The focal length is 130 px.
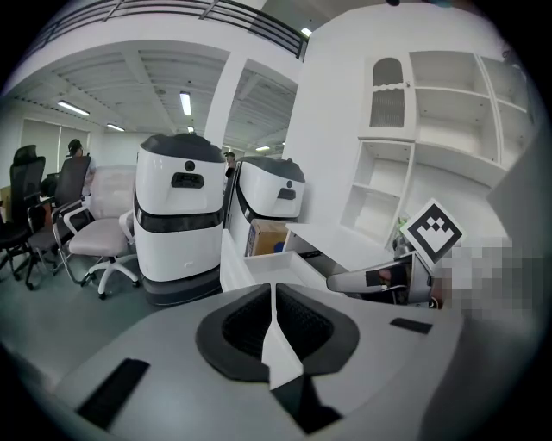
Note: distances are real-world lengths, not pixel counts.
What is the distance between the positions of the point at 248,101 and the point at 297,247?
10.914 ft

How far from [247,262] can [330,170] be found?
3.227 ft

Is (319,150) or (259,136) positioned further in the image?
(259,136)

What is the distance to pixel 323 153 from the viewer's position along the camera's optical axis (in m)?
1.059

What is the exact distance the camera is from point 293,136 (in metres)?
1.426

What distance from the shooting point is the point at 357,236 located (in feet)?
1.934

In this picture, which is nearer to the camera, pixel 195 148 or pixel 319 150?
pixel 195 148

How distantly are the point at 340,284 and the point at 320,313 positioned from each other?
12.4cm

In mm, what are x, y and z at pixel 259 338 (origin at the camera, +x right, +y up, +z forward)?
(-12, -94, 82)

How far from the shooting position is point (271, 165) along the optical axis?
0.834 m

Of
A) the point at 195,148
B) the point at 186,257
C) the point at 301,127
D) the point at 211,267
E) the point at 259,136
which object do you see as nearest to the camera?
the point at 195,148

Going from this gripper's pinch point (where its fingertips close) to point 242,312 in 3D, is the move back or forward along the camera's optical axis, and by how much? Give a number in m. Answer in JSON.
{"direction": "back", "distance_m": 0.040}

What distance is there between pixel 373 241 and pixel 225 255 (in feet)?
2.107

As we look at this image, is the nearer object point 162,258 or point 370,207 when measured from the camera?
point 162,258

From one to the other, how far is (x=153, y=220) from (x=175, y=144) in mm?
391

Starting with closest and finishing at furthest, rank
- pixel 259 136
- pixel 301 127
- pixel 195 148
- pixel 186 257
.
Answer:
1. pixel 195 148
2. pixel 186 257
3. pixel 301 127
4. pixel 259 136

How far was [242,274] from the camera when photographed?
238mm

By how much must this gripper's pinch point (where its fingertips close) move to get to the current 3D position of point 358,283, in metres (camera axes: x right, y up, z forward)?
(0.102, -0.029, 0.034)

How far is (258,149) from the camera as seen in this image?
15.724 ft

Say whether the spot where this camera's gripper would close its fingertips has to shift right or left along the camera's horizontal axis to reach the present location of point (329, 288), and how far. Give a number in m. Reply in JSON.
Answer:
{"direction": "right", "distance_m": 0.073}

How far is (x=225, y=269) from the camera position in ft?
1.168

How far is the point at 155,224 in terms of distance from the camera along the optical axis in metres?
0.524

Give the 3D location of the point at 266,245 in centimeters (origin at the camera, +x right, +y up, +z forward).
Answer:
(-4.0, -12.4, 64.7)

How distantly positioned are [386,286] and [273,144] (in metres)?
5.246

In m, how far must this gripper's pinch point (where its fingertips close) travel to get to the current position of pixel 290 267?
0.491

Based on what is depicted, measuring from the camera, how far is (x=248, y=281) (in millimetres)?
217

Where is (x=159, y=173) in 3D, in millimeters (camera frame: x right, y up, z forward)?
(-536, 225, 472)
